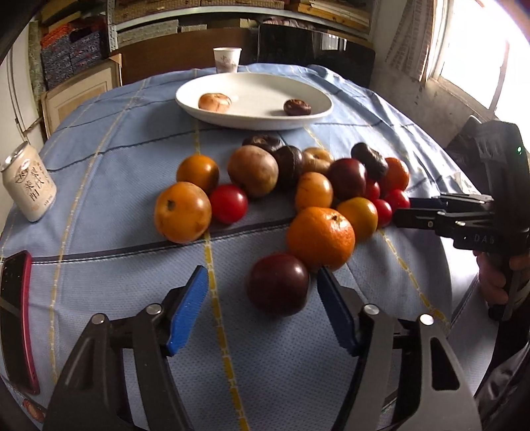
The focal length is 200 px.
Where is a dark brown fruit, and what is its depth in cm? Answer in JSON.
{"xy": [278, 280], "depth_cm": 10.3}
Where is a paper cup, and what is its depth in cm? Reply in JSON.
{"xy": [227, 57], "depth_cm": 37.8}
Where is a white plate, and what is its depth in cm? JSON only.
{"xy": [258, 96], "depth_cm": 32.8}
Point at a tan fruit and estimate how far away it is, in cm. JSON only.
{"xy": [313, 189], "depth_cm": 14.8}
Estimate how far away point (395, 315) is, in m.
0.115
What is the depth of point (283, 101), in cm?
32.5
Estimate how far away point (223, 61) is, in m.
0.386
